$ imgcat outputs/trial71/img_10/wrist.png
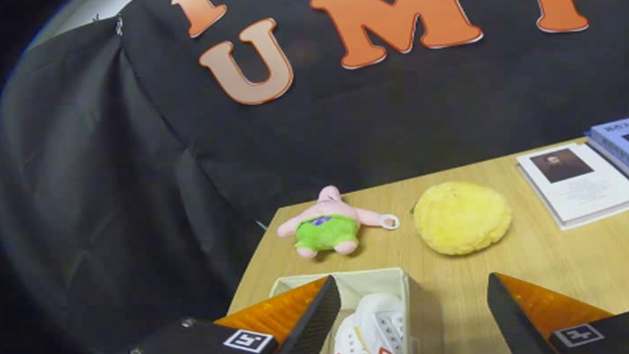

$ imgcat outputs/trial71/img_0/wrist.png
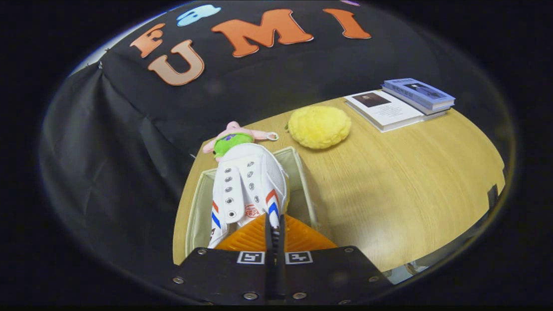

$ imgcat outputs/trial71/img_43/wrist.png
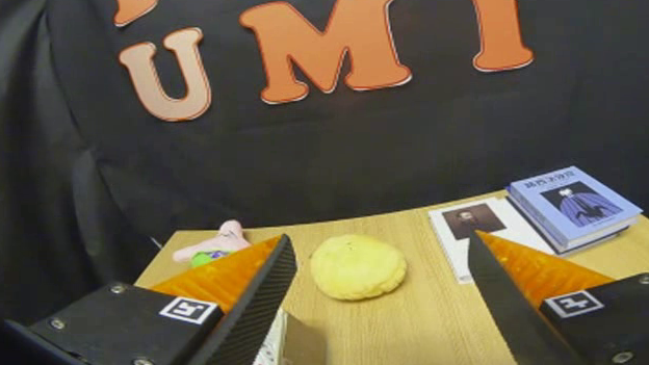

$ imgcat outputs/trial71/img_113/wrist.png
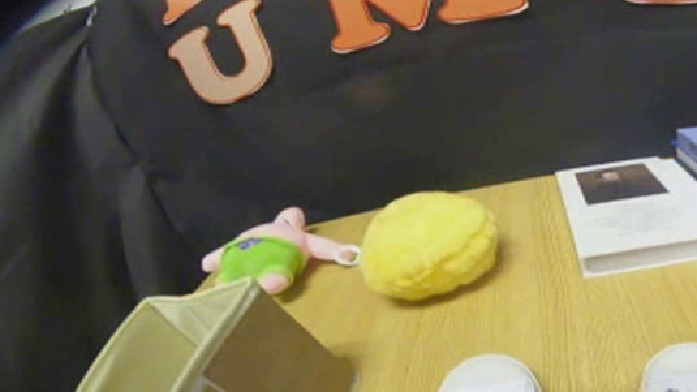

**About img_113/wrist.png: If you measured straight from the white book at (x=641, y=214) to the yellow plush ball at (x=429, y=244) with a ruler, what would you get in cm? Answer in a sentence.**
A string stretched from the white book at (x=641, y=214) to the yellow plush ball at (x=429, y=244) would measure 24.8 centimetres.

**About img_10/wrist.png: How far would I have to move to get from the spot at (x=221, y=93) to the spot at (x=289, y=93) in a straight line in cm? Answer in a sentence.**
Going straight from the spot at (x=221, y=93) to the spot at (x=289, y=93) covers 22.9 centimetres.

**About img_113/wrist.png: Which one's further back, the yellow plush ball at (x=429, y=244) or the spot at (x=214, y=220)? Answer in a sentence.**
Comparing how far the yellow plush ball at (x=429, y=244) and the spot at (x=214, y=220) are from the camera, the farther is the spot at (x=214, y=220).

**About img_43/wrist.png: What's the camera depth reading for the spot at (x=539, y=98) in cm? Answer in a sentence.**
The distance from the camera to the spot at (x=539, y=98) comes out to 71.8 centimetres.

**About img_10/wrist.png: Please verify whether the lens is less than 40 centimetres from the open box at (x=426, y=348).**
yes

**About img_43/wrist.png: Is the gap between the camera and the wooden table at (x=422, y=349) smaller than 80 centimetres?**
yes

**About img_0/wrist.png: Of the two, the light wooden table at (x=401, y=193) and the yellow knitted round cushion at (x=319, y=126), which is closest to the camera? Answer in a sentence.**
From the camera's viewpoint, the closer of the light wooden table at (x=401, y=193) and the yellow knitted round cushion at (x=319, y=126) is the light wooden table.

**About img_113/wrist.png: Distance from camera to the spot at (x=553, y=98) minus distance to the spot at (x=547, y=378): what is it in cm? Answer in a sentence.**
Relative to the camera, the spot at (x=553, y=98) is deeper than the spot at (x=547, y=378) by 40.6 centimetres.

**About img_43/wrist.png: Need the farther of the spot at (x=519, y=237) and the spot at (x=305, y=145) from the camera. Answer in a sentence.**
Of the spot at (x=519, y=237) and the spot at (x=305, y=145), the camera is farther from the spot at (x=305, y=145).

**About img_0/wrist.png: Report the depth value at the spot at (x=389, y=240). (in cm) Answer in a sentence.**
Looking through the camera, the spot at (x=389, y=240) is about 19.9 centimetres away.

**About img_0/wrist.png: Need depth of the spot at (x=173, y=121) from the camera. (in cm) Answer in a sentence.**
The z-distance from the camera to the spot at (x=173, y=121) is 75.7 centimetres.

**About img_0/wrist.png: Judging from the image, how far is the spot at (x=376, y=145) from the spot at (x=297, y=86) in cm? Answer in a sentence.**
Taking depth into account, the spot at (x=376, y=145) and the spot at (x=297, y=86) are 48.9 centimetres apart.

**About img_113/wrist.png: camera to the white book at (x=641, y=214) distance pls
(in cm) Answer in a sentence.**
The white book at (x=641, y=214) appears at a camera distance of 39.7 centimetres.

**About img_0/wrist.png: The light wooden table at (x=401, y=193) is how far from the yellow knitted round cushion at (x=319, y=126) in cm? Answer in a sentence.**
distance from the yellow knitted round cushion at (x=319, y=126) to the light wooden table at (x=401, y=193) is roughly 25.2 centimetres

